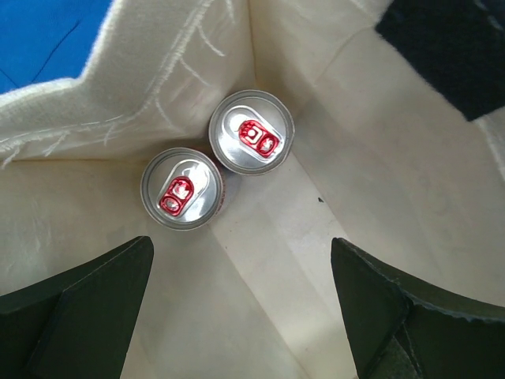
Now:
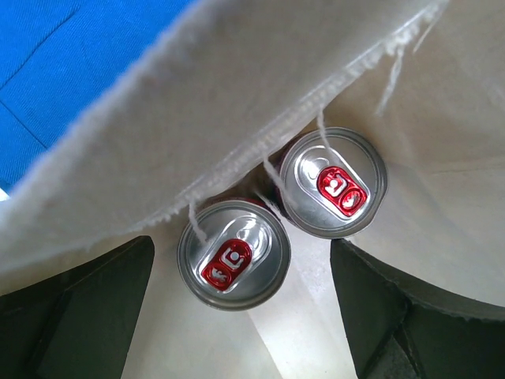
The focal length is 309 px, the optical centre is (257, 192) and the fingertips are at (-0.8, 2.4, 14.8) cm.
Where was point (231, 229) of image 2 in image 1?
[178, 170]
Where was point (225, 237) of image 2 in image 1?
[174, 175]
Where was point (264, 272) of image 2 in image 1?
[206, 199]
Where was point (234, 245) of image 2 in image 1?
[181, 181]
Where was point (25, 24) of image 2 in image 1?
[43, 36]
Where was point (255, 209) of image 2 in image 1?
[195, 154]
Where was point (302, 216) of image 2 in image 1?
[230, 159]
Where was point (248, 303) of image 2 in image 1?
[196, 225]
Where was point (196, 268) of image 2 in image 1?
[154, 201]
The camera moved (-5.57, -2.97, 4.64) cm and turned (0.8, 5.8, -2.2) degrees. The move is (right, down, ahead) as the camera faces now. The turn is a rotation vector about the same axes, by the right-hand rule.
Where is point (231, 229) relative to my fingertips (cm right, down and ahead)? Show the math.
Match in image 1: (178, 170)
Lens distortion: small
Corrected for the turn = (178, 170) rotated by (-0.8, -5.8, 2.2) degrees = (145, 170)
Parallax in x = 145 - 231 = -86 px
Pixels from centre = 145 - 257 = -112 px
Depth = (focal length * move right - pixels from centre * move ahead) / parallax = (309 * (-5.57) - (-112) * 4.64) / (-86) = (-1721.13 - (-519.68)) / (-86) = -1201.45 / (-86) = 14.0 cm
Right of the camera = (x - centre x) * depth / focal length = (231 - 257) * 14.0 / 309 = -1.2 cm
Down from the camera = (y - centre y) * depth / focal length = (229 - 192) * 14.0 / 309 = 1.7 cm
From the fingertips = (right, down, depth) - fingertips = (-1.2, 1.7, 14.0) - (-0.8, 2.4, 14.8) = (-0.4, -0.7, -0.8) cm
Between the fingers? maybe
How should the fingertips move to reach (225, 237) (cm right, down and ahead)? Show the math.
Match in image 1: (174, 175)
Lens distortion: small
Corrected for the turn = (174, 175) rotated by (-0.8, -5.8, 2.2) degrees = (140, 175)
Parallax in x = 140 - 225 = -85 px
Pixels from centre = 140 - 257 = -117 px
Depth = (focal length * move right - pixels from centre * move ahead) / parallax = (309 * (-5.57) - (-117) * 4.64) / (-85) = (-1721.13 - (-542.88)) / (-85) = -1178.25 / (-85) = 13.9 cm
Right of the camera = (x - centre x) * depth / focal length = (225 - 257) * 13.9 / 309 = -1.4 cm
Down from the camera = (y - centre y) * depth / focal length = (237 - 192) * 13.9 / 309 = 2.0 cm
From the fingertips = (right, down, depth) - fingertips = (-1.4, 2.0, 13.9) - (-0.8, 2.4, 14.8) = (-0.6, -0.4, -0.9) cm
Between the fingers? yes
